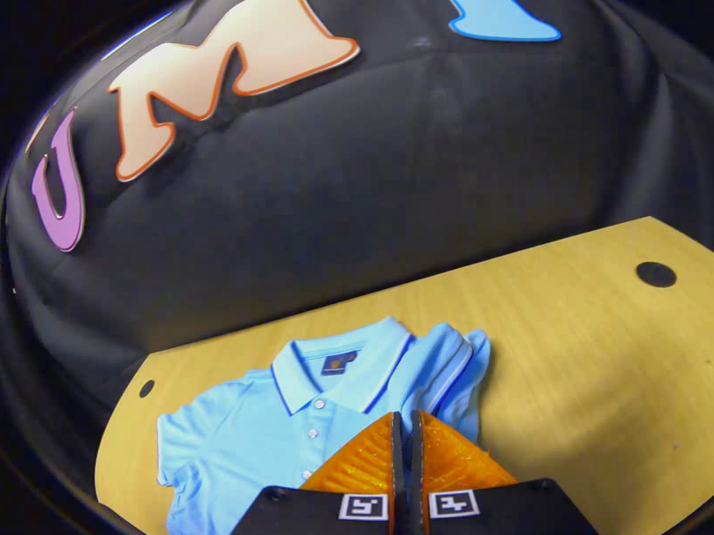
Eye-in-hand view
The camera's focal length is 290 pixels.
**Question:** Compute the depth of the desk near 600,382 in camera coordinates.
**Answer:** 14.5 cm

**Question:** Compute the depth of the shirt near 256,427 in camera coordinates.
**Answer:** 24.3 cm

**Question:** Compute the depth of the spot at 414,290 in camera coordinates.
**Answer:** 36.5 cm

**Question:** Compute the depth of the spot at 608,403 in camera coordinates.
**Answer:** 12.6 cm

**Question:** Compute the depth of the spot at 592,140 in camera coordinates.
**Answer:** 24.8 cm

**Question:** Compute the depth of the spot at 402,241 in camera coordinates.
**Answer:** 35.1 cm

